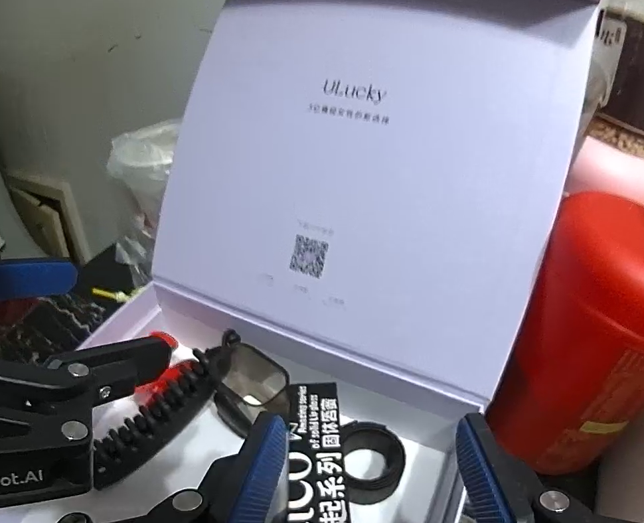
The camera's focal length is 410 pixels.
[INFO] range to the point at (x=468, y=362) (metres): 0.187
[INFO] depth of the point at (x=41, y=434) (metres): 0.074
[INFO] the point at (x=587, y=168) depth estimate (metres): 0.203
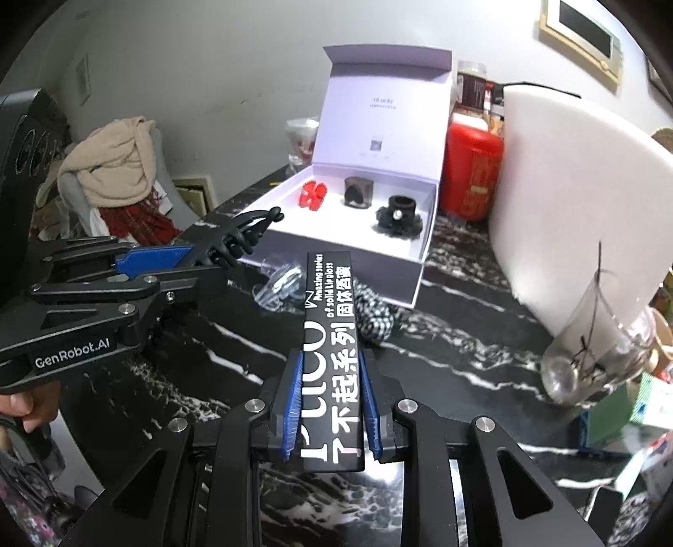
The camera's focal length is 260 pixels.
[INFO] range to the point at (x=186, y=99) (metres): 0.670
[INFO] depth of the point at (x=542, y=244) (metres): 0.216
[INFO] the point at (x=187, y=380) depth estimate (metres): 0.202
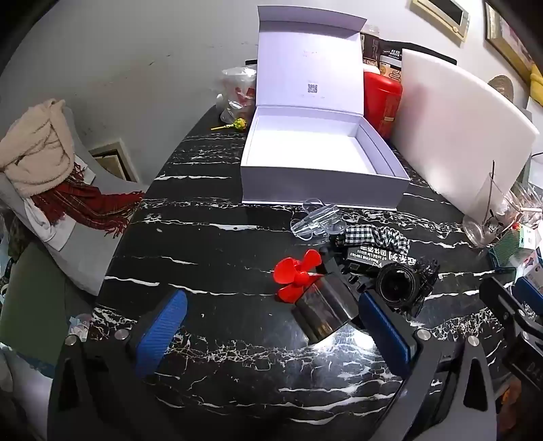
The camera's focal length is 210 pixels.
[INFO] range to the point at (x=128, y=97) (metres): 0.513
[INFO] depth of the point at (x=214, y=322) (metres): 0.178
[INFO] the point at (x=300, y=94) depth estimate (metres): 0.352
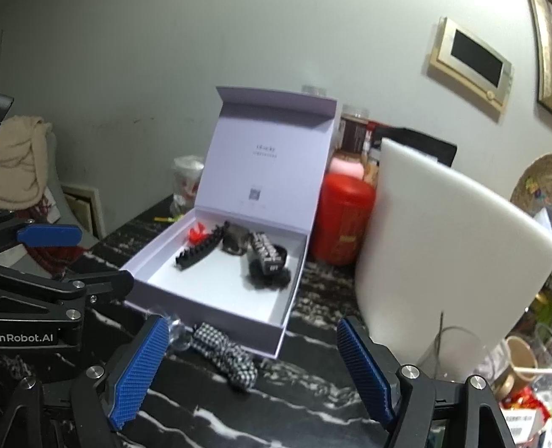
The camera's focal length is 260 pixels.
[INFO] range to the point at (x=169, y=264) (metres): 0.405
[INFO] depth of the point at (x=426, y=74) (metres): 0.475
[INFO] the point at (x=52, y=284) depth estimate (metres): 0.089
